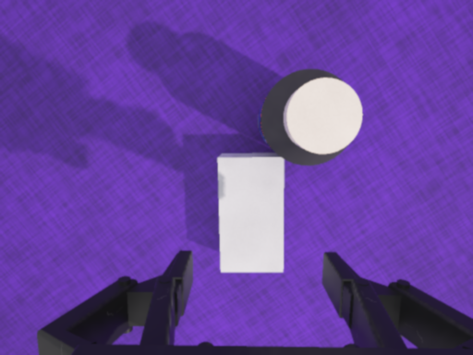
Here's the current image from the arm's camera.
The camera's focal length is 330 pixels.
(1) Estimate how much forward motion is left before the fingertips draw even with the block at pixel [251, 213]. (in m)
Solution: Around 0.07 m forward.
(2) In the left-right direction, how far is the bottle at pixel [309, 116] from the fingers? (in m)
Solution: 0.02 m to the right, approximately.
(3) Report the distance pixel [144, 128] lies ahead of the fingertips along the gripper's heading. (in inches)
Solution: 4 in from the fingertips.
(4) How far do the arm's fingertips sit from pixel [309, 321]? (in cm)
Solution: Around 14 cm to pixel [309, 321].
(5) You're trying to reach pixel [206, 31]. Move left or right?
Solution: From what I can see, left.
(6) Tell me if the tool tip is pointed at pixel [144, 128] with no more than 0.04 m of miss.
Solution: No
